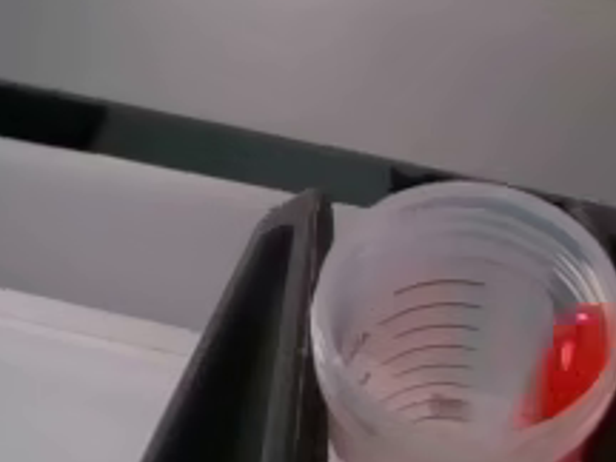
the spot at (591,7) range from camera (cm):
159
the spot at (58,317)-to-spot at (81,21) depth gap (cm):
71
estimated depth of the spot at (446,163) (cm):
155
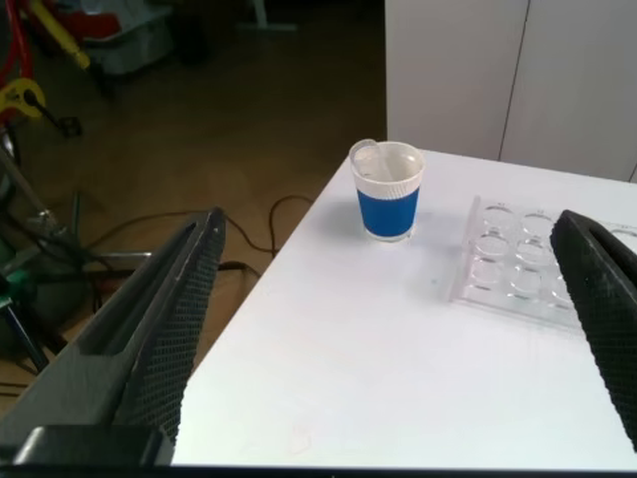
the spot at (481,55) range from camera (cm):
116
the spot at (532,449)-to-spot at (443,136) depth gap (cm):
100
estimated depth of the spot at (238,122) (cm):
231
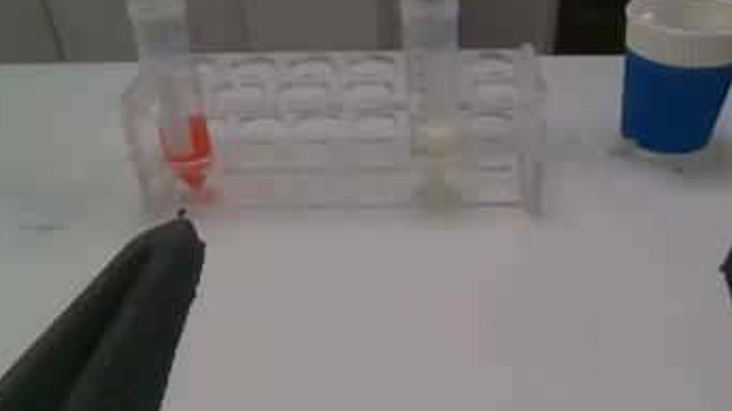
the spot at (286,128) range from camera (cm):
41
the spot at (220,392)-to-spot at (211,239) depth gap (cm):
10
estimated depth of the spot at (705,220) (cm):
39
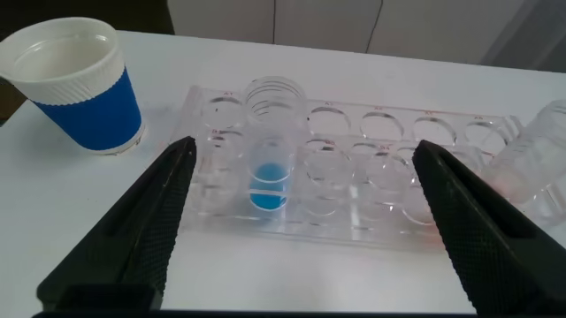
the spot at (403,213) range from camera (cm):
22
estimated depth of the spot at (390,187) (cm):
18
